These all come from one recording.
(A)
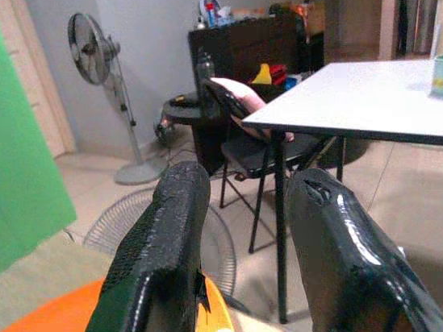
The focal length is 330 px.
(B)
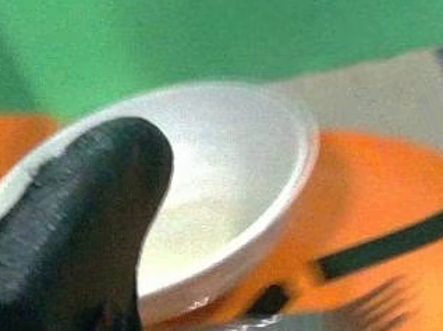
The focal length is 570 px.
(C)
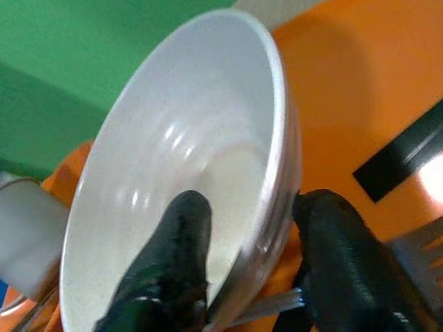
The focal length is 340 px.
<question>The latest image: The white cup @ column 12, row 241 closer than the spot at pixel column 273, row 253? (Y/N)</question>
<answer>N</answer>
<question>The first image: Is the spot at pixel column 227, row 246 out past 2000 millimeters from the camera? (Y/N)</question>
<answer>N</answer>
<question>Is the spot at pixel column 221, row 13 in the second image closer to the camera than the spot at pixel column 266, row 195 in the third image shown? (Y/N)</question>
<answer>N</answer>
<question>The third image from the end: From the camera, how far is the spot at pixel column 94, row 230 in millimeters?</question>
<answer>791</answer>
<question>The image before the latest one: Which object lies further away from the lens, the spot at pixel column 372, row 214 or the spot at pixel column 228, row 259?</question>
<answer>spot at pixel column 372, row 214</answer>
